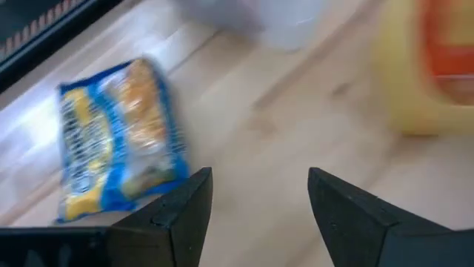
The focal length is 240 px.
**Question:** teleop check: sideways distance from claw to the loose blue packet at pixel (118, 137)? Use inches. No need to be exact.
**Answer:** 5 inches left

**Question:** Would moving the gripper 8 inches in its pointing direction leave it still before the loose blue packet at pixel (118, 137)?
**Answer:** no

